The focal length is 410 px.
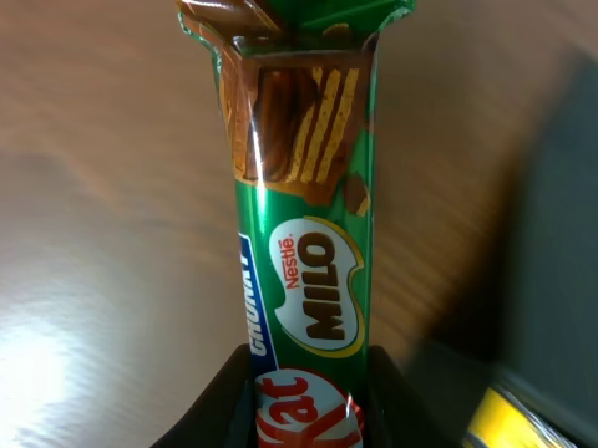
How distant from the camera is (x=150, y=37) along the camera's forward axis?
0.22 m

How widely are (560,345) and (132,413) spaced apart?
28.5 centimetres

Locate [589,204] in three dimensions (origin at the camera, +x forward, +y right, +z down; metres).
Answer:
(0.289, 0.213, -0.014)

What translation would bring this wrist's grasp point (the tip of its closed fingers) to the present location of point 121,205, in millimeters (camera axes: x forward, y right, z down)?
(125, -97, -44)

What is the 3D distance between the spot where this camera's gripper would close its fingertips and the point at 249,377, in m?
0.02

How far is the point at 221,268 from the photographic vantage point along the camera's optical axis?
23.1 centimetres

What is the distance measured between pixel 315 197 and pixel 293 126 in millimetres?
13

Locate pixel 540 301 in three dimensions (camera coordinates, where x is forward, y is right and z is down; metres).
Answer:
(0.279, 0.170, 0.055)

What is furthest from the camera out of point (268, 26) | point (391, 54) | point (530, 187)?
point (530, 187)

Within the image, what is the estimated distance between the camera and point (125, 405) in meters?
0.22

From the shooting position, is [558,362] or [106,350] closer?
[106,350]

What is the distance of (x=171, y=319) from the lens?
0.740 ft

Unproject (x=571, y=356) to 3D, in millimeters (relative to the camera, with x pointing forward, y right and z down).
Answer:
(285, 197, 96)

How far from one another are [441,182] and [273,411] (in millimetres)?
217

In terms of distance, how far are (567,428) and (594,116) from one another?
22.8 centimetres

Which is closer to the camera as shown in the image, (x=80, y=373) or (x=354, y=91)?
(x=354, y=91)

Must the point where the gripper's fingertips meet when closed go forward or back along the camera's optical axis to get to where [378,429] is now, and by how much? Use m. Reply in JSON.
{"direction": "back", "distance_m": 0.027}

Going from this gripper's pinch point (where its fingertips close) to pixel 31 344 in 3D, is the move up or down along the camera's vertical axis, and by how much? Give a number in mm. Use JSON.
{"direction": "down", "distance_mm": 29}

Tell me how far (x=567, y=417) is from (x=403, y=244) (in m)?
0.18

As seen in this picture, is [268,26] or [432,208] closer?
[268,26]

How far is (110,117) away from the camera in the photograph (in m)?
0.22

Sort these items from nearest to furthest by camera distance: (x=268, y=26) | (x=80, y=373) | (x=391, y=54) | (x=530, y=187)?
(x=268, y=26)
(x=80, y=373)
(x=391, y=54)
(x=530, y=187)

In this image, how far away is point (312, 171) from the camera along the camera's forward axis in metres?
0.07

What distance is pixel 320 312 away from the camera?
7.5 cm

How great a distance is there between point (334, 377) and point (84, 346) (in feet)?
0.62

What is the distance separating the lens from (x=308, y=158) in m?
0.07

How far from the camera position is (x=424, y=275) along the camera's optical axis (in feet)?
0.85
